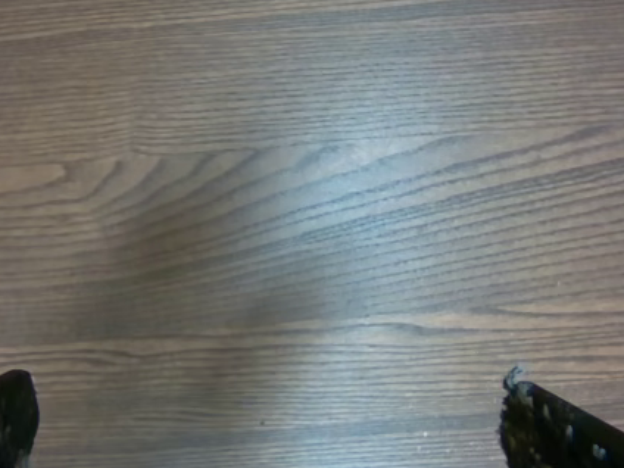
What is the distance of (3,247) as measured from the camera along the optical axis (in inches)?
12.32

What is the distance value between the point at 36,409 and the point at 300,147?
0.26 meters

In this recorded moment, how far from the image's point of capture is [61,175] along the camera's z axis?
31.5 cm

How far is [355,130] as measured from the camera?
0.33 meters

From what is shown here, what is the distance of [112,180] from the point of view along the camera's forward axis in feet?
1.04

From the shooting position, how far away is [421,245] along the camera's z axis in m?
0.34

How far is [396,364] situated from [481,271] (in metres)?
0.09

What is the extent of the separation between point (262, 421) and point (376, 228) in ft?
0.51

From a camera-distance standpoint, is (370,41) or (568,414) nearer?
(568,414)

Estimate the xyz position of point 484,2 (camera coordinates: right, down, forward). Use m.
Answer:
(0.118, -0.159, 0.335)

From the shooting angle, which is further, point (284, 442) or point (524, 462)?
point (284, 442)

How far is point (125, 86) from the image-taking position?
317 millimetres

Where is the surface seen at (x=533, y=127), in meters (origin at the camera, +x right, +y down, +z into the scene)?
(0.152, -0.073, 0.339)

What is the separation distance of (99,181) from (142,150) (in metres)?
0.04

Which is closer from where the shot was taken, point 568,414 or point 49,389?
point 568,414

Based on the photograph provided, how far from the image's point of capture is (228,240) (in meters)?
0.32

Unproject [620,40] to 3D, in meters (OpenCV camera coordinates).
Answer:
(0.212, -0.133, 0.342)

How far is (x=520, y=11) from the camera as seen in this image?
1.105 ft

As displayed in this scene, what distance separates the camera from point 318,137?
0.33 meters

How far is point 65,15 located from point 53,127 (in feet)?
0.25

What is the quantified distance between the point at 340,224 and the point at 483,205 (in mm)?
99
